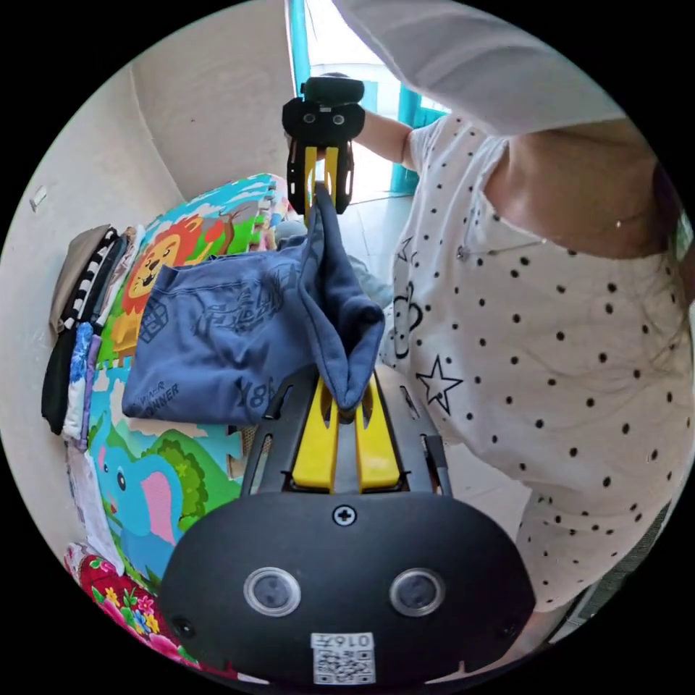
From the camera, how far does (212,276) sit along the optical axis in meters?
0.401

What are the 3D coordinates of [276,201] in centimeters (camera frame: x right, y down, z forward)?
(-26.0, -54.3, 58.2)

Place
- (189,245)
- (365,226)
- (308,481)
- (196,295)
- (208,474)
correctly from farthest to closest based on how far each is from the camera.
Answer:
(365,226) → (189,245) → (196,295) → (208,474) → (308,481)

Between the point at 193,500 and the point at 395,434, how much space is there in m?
0.475

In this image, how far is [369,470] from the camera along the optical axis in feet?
0.209

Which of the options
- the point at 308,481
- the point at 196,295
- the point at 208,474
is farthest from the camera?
the point at 196,295

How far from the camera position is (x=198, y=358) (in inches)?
12.69

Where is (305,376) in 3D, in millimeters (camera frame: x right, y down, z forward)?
(-23, 12, 103)

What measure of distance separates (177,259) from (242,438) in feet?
2.062

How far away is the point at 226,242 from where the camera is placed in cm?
49.1

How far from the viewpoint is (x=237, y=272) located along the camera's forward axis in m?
0.399

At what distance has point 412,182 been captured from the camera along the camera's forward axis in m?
1.603

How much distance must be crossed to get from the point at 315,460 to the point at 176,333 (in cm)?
47.8

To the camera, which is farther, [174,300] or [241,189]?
[241,189]

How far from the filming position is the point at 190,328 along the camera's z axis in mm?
357

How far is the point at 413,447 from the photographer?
70 mm

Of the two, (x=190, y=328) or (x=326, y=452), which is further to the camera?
(x=190, y=328)

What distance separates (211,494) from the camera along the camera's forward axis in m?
0.286

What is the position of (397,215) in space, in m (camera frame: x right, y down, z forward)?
(0.435, -1.246, 1.564)

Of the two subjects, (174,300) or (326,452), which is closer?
(326,452)

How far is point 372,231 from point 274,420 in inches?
70.20

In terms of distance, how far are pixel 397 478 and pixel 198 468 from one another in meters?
0.440
